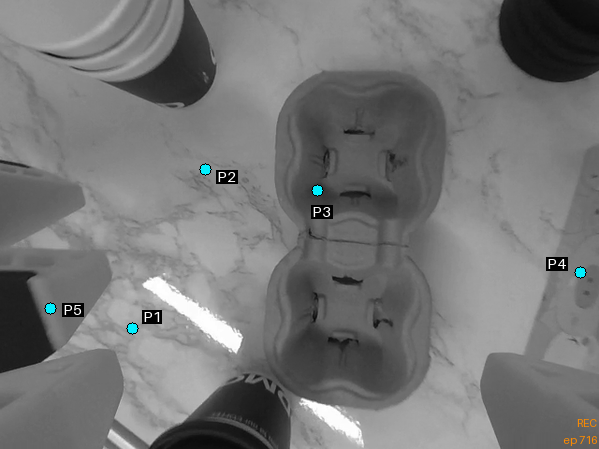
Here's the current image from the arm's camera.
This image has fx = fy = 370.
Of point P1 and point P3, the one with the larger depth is point P1.
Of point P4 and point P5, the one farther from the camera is point P4.
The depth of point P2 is 11.9 inches.
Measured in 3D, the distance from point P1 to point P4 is 14.1 inches.
